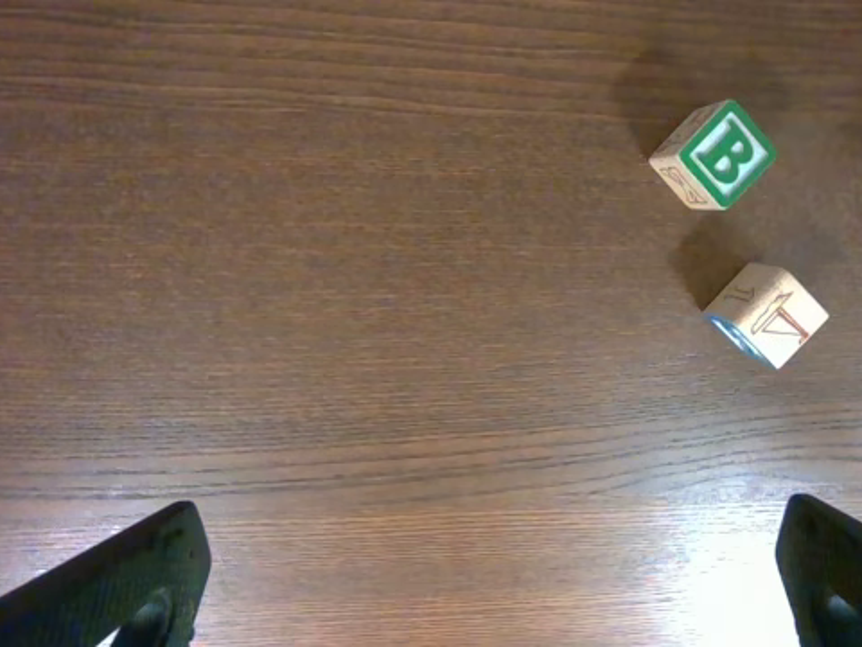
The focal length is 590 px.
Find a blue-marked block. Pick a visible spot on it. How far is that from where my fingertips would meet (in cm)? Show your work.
Where the fingertips would meet: pixel (491, 531), depth ≈ 9.5 cm
Blue-marked block: pixel (765, 315), depth ≈ 23.6 cm
Forward = object depth - fingertip depth = 23.6 - 9.5 = 14.1 cm
Right of the fingertips ≈ 11.0 cm
Down from the fingertips ≈ -3.8 cm
Distance = √(forward² + right² + down²) = √(14.1² + 11.0² + (-3.8)²) = 18.3 cm
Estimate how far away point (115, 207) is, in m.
0.231
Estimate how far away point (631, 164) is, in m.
0.249
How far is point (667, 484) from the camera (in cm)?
28.2
